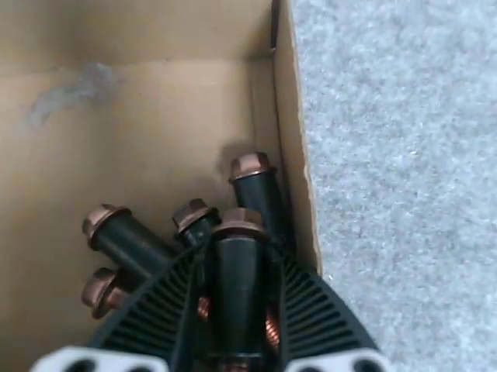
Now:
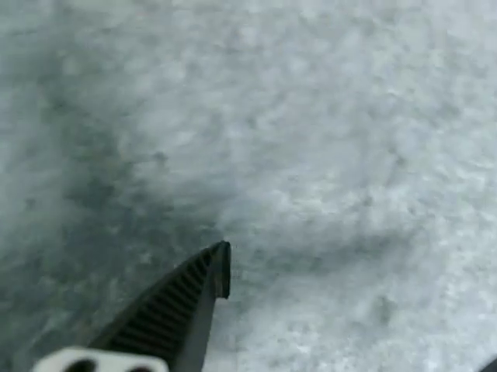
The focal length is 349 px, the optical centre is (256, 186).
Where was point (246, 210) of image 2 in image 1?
out of view
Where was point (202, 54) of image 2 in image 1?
out of view
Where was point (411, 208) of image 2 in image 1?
out of view
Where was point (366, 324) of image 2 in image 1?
out of view
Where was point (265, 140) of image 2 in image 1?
out of view
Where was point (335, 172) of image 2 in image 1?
out of view
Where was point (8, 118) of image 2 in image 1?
out of view
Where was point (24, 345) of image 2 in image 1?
out of view
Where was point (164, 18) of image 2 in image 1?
out of view
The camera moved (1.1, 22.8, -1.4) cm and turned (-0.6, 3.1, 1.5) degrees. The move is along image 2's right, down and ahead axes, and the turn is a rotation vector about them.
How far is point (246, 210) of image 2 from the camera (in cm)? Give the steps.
In image 1: out of view, so can't triangulate
Depth by eye: about 13.2 cm
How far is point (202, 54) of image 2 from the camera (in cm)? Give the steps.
In image 1: out of view, so can't triangulate
Depth by eye: about 14.1 cm
